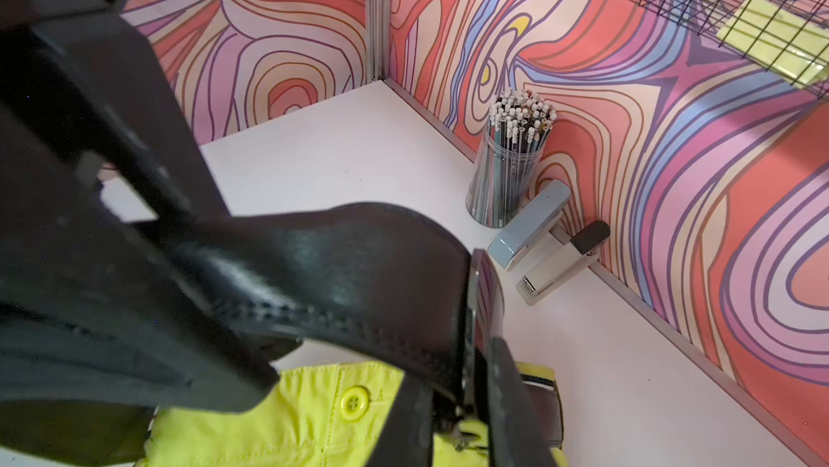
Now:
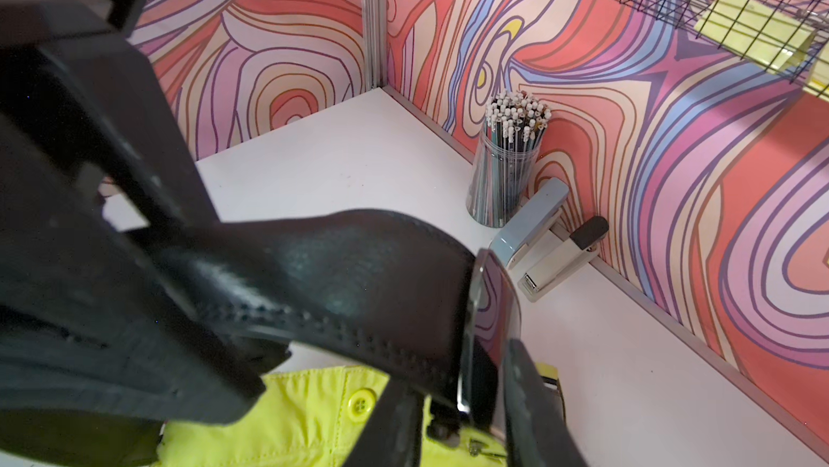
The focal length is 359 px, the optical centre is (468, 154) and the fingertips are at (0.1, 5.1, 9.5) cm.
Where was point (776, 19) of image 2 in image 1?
[807, 31]
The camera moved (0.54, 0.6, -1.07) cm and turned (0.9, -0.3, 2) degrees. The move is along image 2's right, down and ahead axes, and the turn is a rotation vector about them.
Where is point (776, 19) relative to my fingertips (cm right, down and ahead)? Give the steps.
Match in image 1: (807, 31)
Lens distortion: small
With the camera's turn undone = (807, 31) rotated by (-0.9, 0.3, -2) degrees = (804, 25)
Parallax in x = 804 − 776 = 28 px
Pixels from centre = 804 − 468 = 336 px
Depth = (focal length × move right − pixels from centre × move ahead) ÷ parallax = (359 × 0.54 − 336 × (-1.07)) ÷ 28 = (193.86 − (-359.52)) ÷ 28 = 553.38 ÷ 28 = 19.8 cm
Right of the camera ≈ 17.1 cm
Down from the camera ≈ -7.0 cm
From the fingertips = (right, down, depth) − fingertips = (17.1, -7.0, 19.8) − (0.1, 5.1, 9.5) = (17.0, -12.1, 10.3) cm
Between the fingers? no
